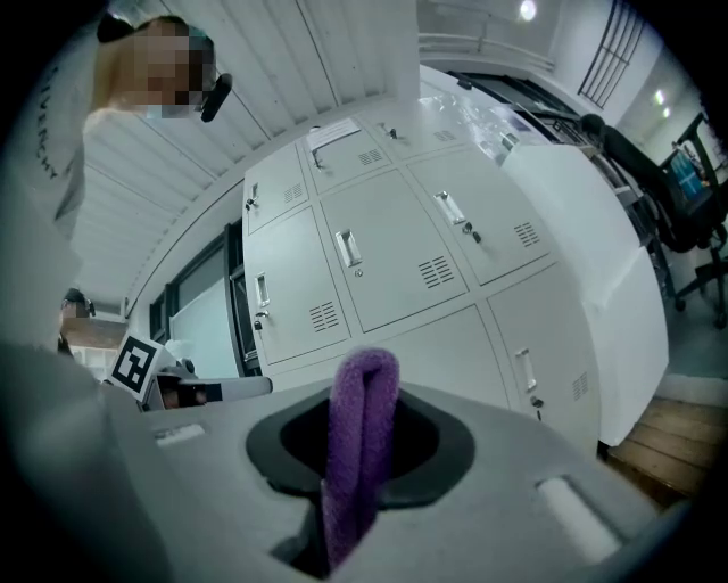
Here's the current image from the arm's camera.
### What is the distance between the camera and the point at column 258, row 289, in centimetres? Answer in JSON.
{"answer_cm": 47.8}

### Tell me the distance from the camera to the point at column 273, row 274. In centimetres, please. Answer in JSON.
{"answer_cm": 47.8}

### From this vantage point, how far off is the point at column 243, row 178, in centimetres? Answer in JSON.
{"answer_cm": 133.1}

